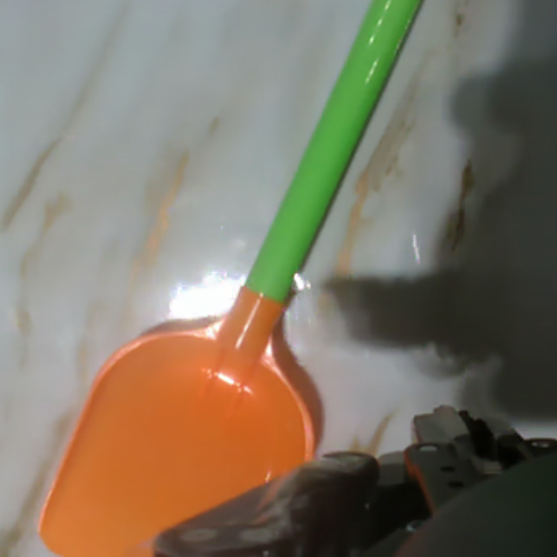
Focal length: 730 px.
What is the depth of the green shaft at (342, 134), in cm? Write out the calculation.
True size ≈ 1.9 cm
Edge pixels: (318, 123), (358, 141)
Apparent size = sqrt((358 - 318)^2 + (141 - 123)^2) = 44 px
Depth = focal length * true size / apparent size = 730 * 1.9 / 44 = 31.5 cm
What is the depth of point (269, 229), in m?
0.32
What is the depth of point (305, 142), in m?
0.34
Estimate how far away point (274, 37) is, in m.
0.34
